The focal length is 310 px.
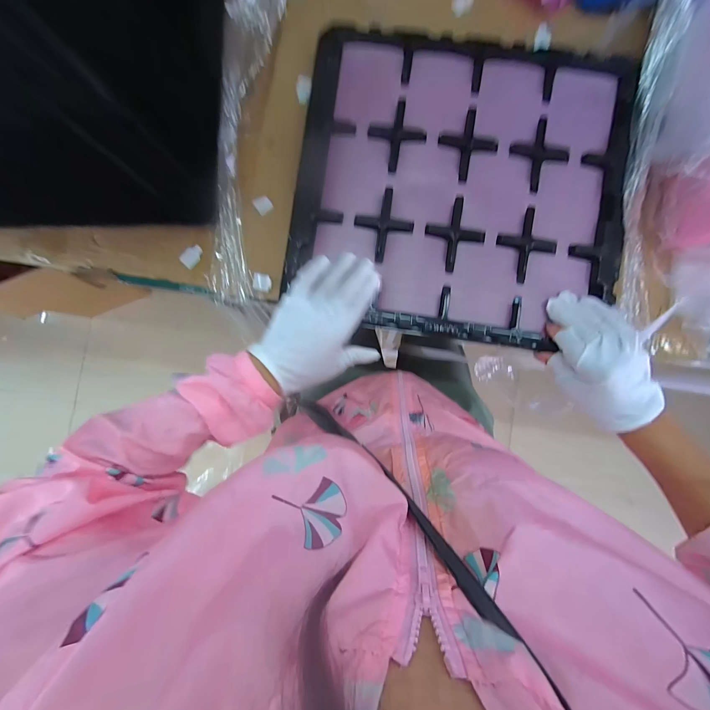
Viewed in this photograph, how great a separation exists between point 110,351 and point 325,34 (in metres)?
1.288

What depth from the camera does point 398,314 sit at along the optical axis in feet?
1.135

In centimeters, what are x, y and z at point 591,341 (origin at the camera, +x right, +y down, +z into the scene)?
(23.5, -1.3, 30.8)

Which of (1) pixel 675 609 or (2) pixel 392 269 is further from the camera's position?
(2) pixel 392 269

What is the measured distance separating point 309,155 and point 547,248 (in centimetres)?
29.4

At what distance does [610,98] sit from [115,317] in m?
1.435

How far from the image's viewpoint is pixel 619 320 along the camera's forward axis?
1.055 feet

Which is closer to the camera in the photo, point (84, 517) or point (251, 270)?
point (84, 517)

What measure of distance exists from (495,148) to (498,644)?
43.4 cm

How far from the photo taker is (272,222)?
0.370m

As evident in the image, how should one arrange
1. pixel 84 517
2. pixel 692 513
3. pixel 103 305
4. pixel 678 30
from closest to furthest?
pixel 84 517
pixel 692 513
pixel 678 30
pixel 103 305

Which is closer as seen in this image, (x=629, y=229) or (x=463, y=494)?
(x=463, y=494)

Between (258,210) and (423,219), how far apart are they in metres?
0.194

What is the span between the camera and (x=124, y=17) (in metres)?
0.394

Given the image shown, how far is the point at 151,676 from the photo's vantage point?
0.123m

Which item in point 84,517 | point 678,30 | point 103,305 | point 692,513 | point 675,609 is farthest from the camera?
point 103,305

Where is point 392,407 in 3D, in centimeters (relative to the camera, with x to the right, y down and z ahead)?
(5.1, 7.2, 42.2)

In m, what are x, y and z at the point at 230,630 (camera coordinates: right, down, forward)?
(-0.056, 0.124, 0.139)

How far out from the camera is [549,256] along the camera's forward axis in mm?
354

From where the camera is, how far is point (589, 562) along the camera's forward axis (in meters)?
0.176

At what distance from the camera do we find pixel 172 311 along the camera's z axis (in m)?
1.263

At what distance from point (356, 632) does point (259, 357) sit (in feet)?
0.703

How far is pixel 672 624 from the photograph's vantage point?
153 mm
